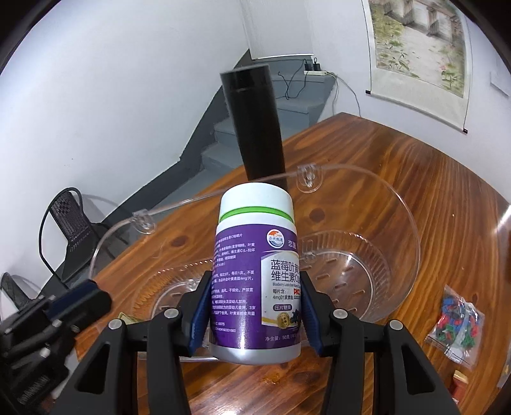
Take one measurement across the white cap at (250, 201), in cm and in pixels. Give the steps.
Actual span ≈ 4.3 cm
Opposite edges: (221, 201), (292, 202)
Apparent span = √((292 − 221)² + (202 − 201)²) = 71 px
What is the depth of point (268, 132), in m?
0.233
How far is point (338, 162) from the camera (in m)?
0.361
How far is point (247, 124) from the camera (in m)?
0.225
